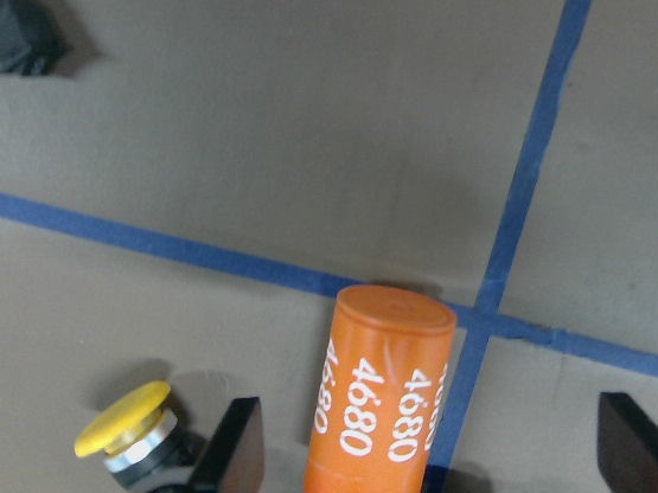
Q: What distance is the yellow button at (131, 415) from the robot's fingertips? Tell me briefly.
A: It measures 109 millimeters.
